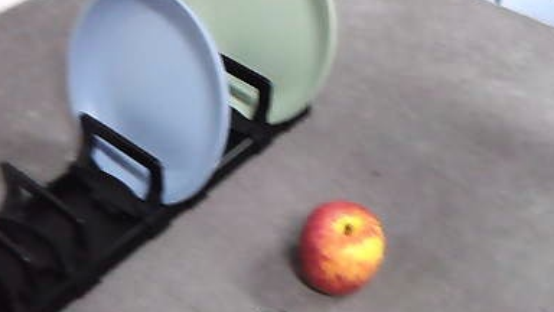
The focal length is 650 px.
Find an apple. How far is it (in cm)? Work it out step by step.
Position in the image: (342, 244)
Endpoints: (341, 201), (341, 293)
Span in the image = 293 − 201 = 92 px
True span ≈ 7.7 cm
Distance from the camera = focal length × true span / span in the image = 650 × 7.7 / 92 = 54.4 cm
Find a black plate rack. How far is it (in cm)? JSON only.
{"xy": [6, 270], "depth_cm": 55.0}
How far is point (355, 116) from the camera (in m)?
0.725
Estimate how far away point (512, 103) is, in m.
0.747
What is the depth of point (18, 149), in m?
0.678
